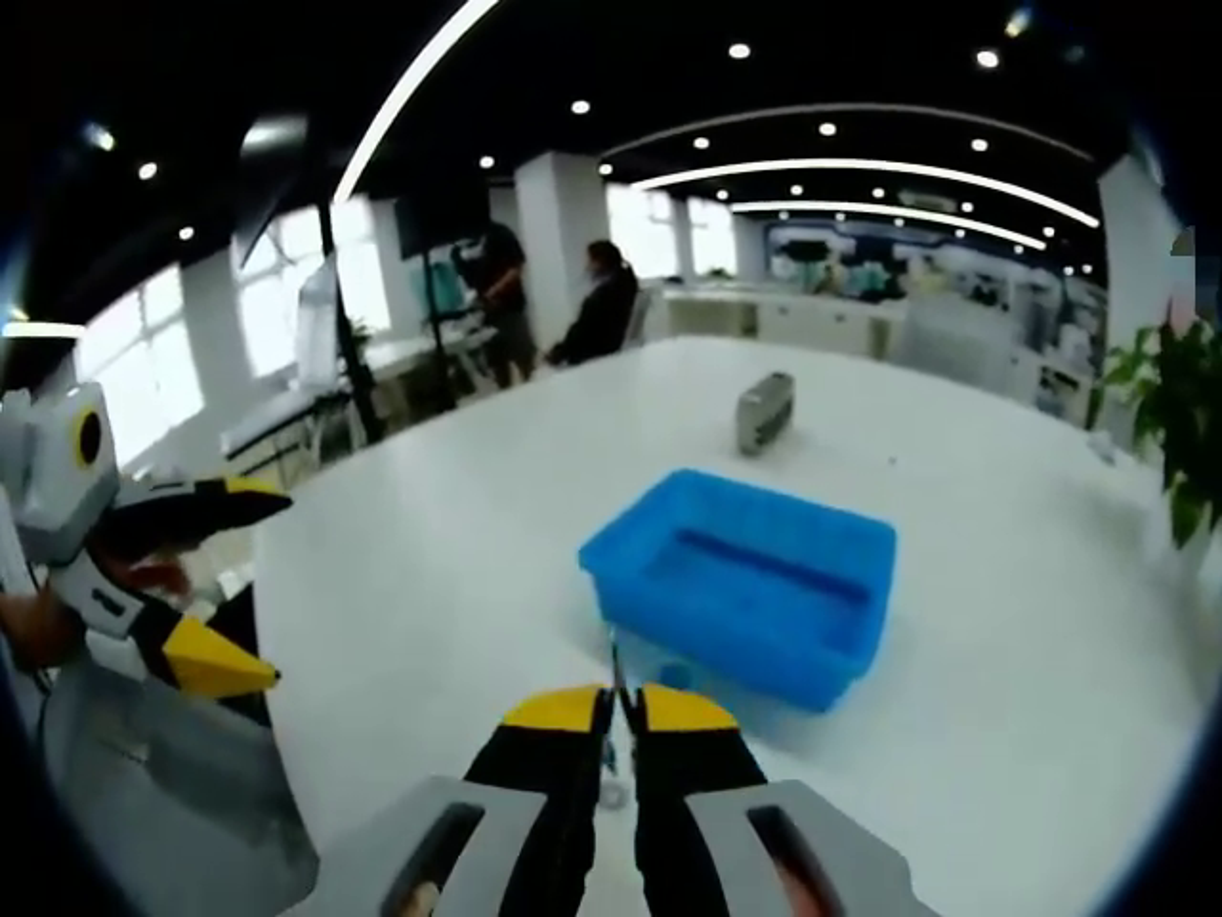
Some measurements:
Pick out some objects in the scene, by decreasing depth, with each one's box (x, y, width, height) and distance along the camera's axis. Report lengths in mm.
1. computer monitor: [781, 239, 48, 25]; 3948 mm
2. computer monitor: [855, 235, 40, 29]; 3542 mm
3. computer monitor: [393, 166, 98, 94]; 1291 mm
4. gray box: [735, 373, 59, 82]; 410 mm
5. blue plastic bin: [579, 470, 318, 241]; 253 mm

